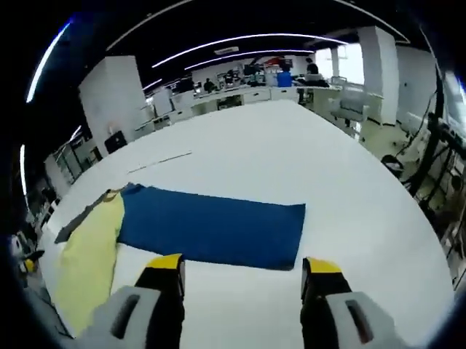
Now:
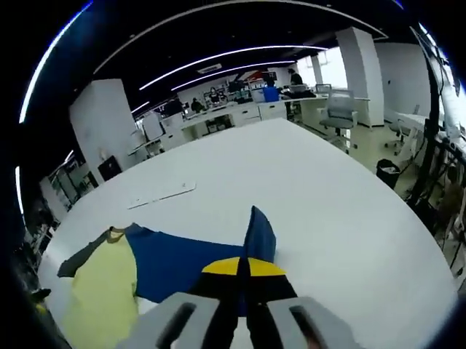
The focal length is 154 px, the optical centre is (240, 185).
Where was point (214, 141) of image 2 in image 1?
[220, 116]
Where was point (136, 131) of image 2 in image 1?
[145, 107]
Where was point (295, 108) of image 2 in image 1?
[308, 97]
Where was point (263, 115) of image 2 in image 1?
[274, 98]
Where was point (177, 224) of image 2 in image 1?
[168, 182]
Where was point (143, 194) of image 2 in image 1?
[144, 159]
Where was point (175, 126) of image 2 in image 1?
[185, 103]
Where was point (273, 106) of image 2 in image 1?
[285, 91]
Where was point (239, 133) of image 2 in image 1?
[245, 110]
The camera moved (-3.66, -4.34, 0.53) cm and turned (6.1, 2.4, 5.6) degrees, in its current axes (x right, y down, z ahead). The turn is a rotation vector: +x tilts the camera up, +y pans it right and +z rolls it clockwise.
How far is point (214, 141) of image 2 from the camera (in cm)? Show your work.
In image 1: (220, 116)
Lens distortion: too large to triangulate
Depth by eye ≈ 77.2 cm
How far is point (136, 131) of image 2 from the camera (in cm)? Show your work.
In image 1: (145, 107)
Lens distortion: too large to triangulate
Depth by eye ≈ 202.2 cm
